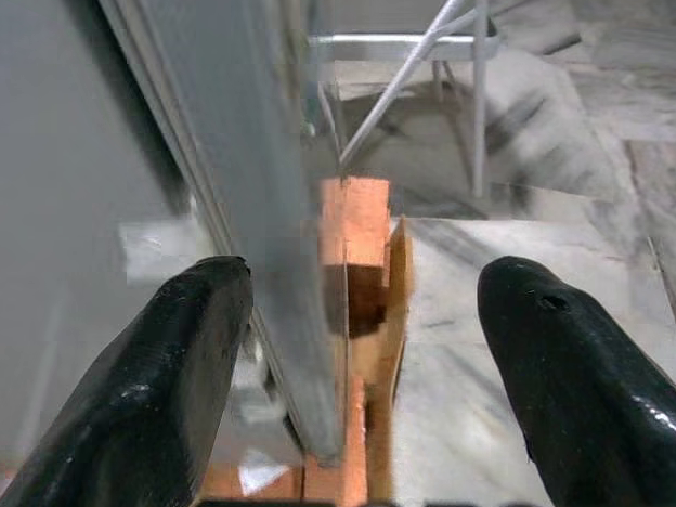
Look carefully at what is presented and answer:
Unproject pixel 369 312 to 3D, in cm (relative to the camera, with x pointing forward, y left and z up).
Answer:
(83.8, -6.0, -11.1)

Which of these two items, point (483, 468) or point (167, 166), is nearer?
point (167, 166)

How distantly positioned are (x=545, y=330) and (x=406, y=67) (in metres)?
0.793

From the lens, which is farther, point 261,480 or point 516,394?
point 261,480

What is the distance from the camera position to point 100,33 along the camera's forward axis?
86mm

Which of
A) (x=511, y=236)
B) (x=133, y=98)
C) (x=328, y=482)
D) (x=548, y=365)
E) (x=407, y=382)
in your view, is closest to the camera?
(x=548, y=365)

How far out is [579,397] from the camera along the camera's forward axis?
0.208ft

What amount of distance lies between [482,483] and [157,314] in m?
0.781

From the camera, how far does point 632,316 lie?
0.875m

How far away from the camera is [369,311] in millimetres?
835

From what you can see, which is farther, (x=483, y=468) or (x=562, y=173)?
(x=562, y=173)

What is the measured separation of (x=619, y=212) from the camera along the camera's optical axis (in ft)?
3.406

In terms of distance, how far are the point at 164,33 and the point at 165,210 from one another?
0.181 ft

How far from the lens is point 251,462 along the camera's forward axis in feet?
1.791

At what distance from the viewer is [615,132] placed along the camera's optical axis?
1.219 m

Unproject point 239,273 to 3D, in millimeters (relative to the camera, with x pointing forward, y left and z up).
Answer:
(95, 21, -4)

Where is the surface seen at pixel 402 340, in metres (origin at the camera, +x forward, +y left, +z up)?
(0.830, -0.120, -0.163)

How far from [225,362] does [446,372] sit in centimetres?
79.4

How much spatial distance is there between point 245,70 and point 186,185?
0.119 ft

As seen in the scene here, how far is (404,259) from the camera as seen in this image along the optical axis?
35.93 inches

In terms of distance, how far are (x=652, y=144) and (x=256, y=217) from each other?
139.6cm

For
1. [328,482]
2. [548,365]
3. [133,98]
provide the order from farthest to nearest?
[328,482] → [133,98] → [548,365]

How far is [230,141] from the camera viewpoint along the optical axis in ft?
0.358
